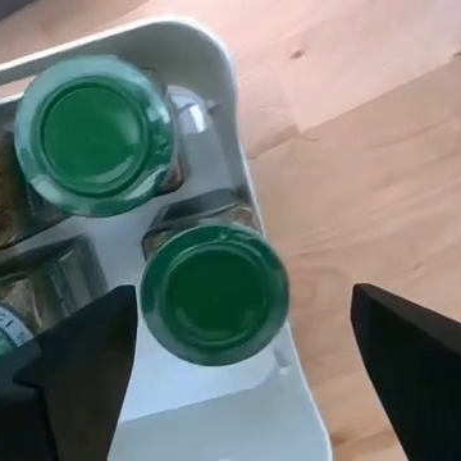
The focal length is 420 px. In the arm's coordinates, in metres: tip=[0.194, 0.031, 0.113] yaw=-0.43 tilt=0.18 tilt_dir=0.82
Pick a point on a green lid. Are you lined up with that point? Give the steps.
Green lid: at (214, 281)
Going straight down, the gripper lands at: (240, 307)
Offset right in the picture ≈ -0.007 m
Offset up in the picture ≈ 0.008 m
Picture right, in the arm's axes = (cos(yaw), sin(yaw)) = (cos(-0.43), sin(-0.43)) = (0.909, -0.417)
Picture up, in the arm's axes = (-sin(yaw), cos(yaw)) = (0.417, 0.909)
Move = offset right × picture right + offset up × picture up = -0.007 × (0.909, -0.417) + 0.008 × (0.417, 0.909) = (-0.003, 0.010) m
Goal = tip + move = (0.194, 0.031) + (-0.003, 0.010) = (0.191, 0.041) m
Length of the move = √((-0.003)² + 0.010²) = 0.010 m
Lined up (within 0.02 m)? 0.010 < 0.02, so yes
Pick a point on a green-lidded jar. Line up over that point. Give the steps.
Green-lidded jar: at (97, 141)
Going straight down, the gripper lands at: (240, 307)
Offset right in the picture ≈ -0.037 m
Offset up in the picture ≈ 0.043 m
Picture right, in the arm's axes = (cos(yaw), sin(yaw)) = (cos(-0.43), sin(-0.43)) = (0.909, -0.417)
Picture up, in the arm's axes = (-sin(yaw), cos(yaw)) = (0.417, 0.909)
Move = offset right × picture right + offset up × picture up = -0.037 × (0.909, -0.417) + 0.043 × (0.417, 0.909) = (-0.016, 0.055) m
Goal = tip + move = (0.194, 0.031) + (-0.016, 0.055) = (0.178, 0.086) m
Length of the move = √((-0.016)² + 0.055²) = 0.057 m
Lined up before the move (within 0.02 m)? 0.057 ≥ 0.02, so no
